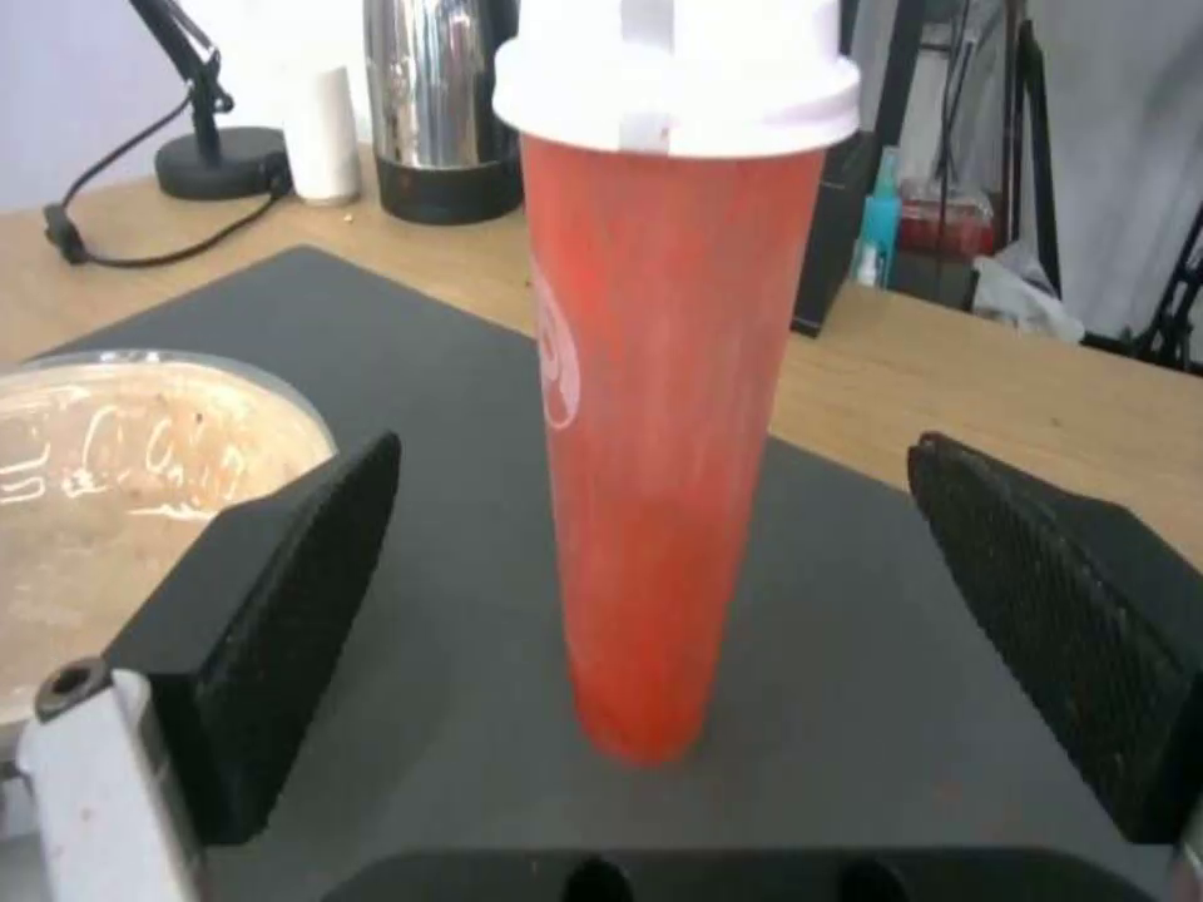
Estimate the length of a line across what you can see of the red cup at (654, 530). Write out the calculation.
Physical span ≈ 16.8 cm
Endpoints: (643, 763), (672, 158)
Apparent span = √((672 − 643)² + (763 − 158)²) = 606 px
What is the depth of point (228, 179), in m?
0.628
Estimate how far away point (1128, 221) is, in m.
2.089
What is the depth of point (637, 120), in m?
0.113
